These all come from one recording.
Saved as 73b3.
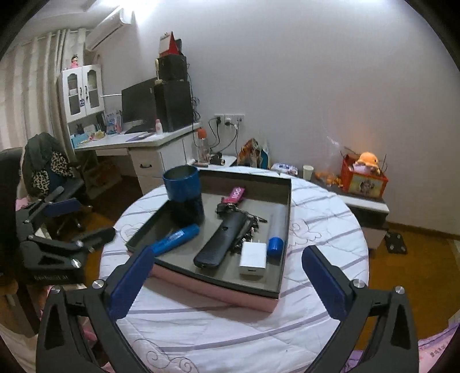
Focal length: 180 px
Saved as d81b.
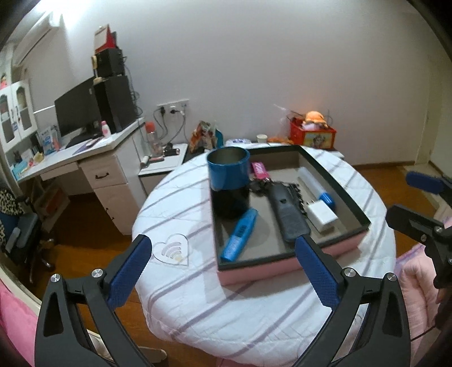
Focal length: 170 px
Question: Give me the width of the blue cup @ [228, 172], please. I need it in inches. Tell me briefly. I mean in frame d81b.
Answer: Maybe 2.4in.

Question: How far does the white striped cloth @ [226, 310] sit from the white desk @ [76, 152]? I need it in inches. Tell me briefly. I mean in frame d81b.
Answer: ~44.2in

